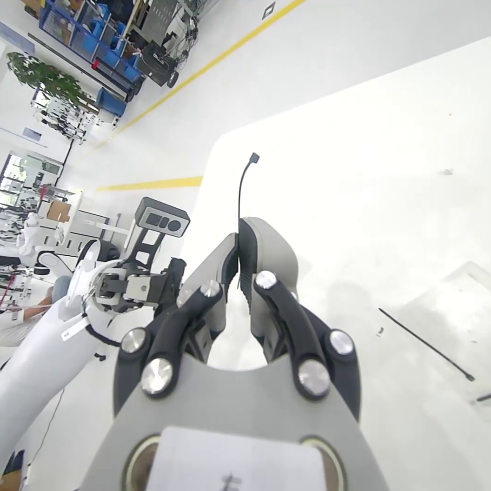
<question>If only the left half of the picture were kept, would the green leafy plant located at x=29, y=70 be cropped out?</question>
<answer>No</answer>
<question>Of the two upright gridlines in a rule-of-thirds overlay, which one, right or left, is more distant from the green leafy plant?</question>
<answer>Right</answer>
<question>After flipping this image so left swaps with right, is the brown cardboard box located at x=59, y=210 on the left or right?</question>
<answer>Right</answer>
